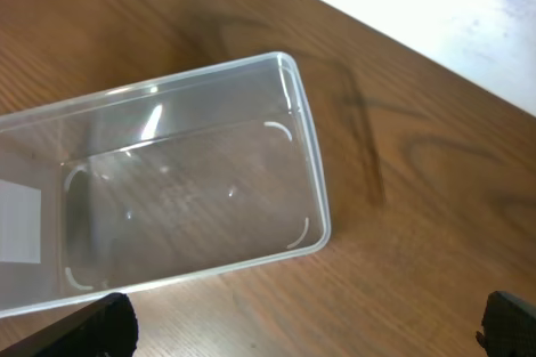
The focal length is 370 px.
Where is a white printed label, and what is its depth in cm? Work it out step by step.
Position in the image: (13, 205)
Edges: (11, 261), (13, 182)
Apparent size = √((13 - 11)² + (261 - 182)²) = 79 px
Real size ≈ 7.8 cm
Distance = focal length × real size / apparent size = 370 × 7.8 / 79 = 36.5 cm
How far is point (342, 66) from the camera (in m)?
0.437
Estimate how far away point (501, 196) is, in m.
0.379
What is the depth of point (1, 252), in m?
0.342
